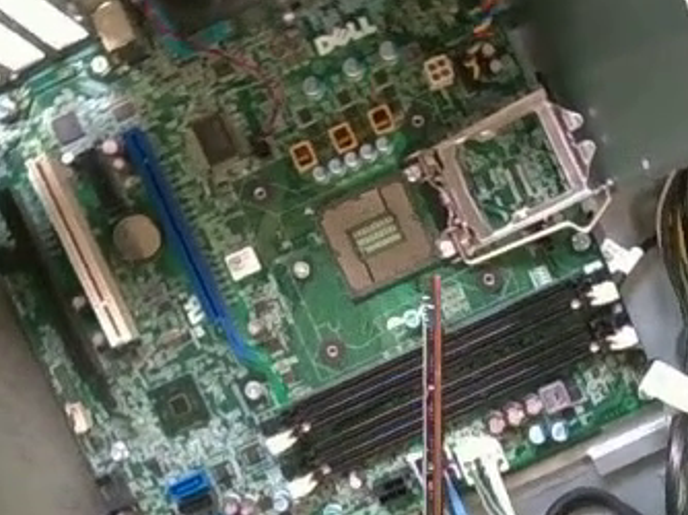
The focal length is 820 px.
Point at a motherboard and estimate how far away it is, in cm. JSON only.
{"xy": [217, 215], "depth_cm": 35.5}
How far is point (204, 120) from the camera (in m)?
0.35
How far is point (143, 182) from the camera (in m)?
0.35
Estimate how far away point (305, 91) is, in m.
0.34
